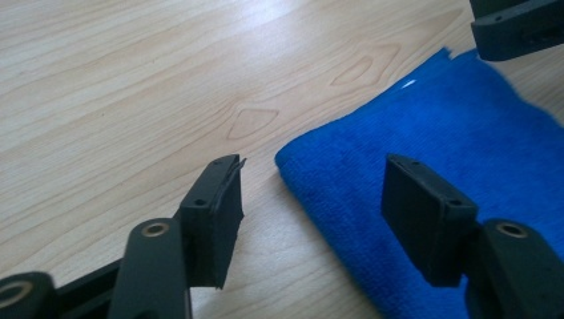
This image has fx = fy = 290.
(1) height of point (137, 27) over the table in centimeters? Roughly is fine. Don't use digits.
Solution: zero centimetres
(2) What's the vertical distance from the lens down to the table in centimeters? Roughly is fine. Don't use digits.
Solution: thirteen centimetres
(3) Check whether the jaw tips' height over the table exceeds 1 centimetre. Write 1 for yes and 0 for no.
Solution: 1
